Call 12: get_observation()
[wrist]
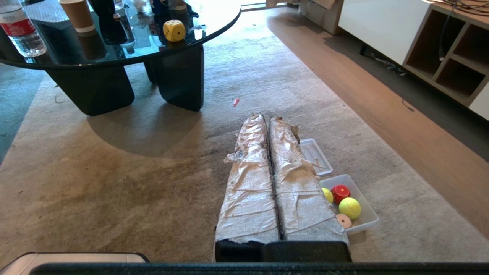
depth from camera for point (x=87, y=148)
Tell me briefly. The camera is 41.2 inches from point (x=87, y=148).
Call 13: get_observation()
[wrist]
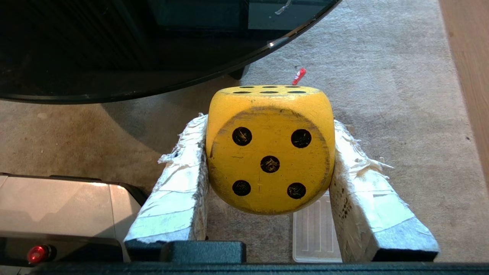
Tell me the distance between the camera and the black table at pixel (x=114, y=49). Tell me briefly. The depth is 11.6 inches.
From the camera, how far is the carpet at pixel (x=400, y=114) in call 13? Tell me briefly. Estimated at 29.6 inches.
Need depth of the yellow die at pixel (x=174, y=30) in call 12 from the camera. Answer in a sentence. The yellow die at pixel (x=174, y=30) in call 12 sits about 28.9 inches away.
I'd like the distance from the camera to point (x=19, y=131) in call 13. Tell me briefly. 28.2 inches.
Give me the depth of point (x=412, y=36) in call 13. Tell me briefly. 32.5 inches, roughly.
